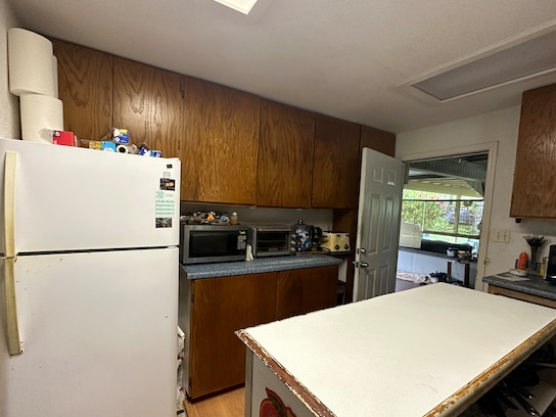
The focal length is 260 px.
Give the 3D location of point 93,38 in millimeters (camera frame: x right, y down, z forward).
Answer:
(-999, -913, 1410)

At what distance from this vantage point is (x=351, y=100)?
210 cm

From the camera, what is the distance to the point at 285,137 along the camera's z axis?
2189 mm

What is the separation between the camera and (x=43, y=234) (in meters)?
1.03

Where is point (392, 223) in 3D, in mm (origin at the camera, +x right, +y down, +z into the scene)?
(1187, 163, 2673)

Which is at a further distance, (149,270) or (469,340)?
(149,270)

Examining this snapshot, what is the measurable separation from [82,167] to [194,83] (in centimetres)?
101

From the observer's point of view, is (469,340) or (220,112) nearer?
(469,340)

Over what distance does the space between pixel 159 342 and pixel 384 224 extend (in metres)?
2.17

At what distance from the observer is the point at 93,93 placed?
1489 millimetres

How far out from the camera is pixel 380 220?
8.14 ft

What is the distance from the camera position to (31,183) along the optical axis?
101 centimetres

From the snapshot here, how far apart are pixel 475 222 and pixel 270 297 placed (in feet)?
15.9

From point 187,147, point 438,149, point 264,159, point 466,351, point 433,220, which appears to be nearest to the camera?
point 466,351

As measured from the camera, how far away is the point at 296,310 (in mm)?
1997

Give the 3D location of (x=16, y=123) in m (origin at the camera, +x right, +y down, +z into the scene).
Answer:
(-1.31, -0.42, 1.27)

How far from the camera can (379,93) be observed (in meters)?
1.97

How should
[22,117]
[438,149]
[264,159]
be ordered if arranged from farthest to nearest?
[438,149], [264,159], [22,117]

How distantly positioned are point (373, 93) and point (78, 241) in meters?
2.07

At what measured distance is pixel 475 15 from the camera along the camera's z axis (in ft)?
3.90

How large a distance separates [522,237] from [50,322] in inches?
121

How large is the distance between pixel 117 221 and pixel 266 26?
1.18m

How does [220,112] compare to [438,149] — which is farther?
[438,149]
